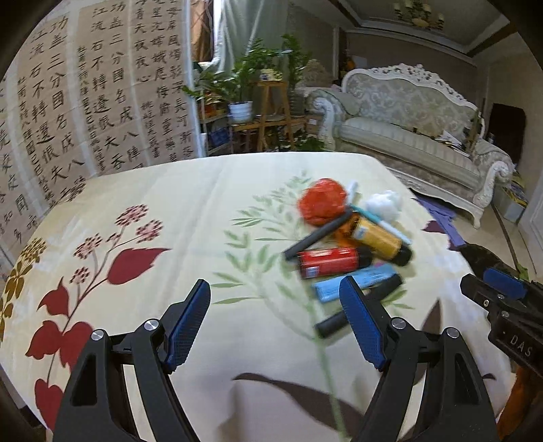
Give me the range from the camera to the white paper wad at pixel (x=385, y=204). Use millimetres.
212

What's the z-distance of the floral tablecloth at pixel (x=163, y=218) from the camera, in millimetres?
252

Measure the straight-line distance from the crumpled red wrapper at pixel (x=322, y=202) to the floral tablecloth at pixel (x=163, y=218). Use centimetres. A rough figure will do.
20

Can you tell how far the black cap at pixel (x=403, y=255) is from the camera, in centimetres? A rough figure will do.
18

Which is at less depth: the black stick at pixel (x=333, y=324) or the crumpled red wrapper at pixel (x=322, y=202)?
black stick

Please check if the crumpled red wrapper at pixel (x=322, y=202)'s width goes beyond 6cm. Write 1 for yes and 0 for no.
0

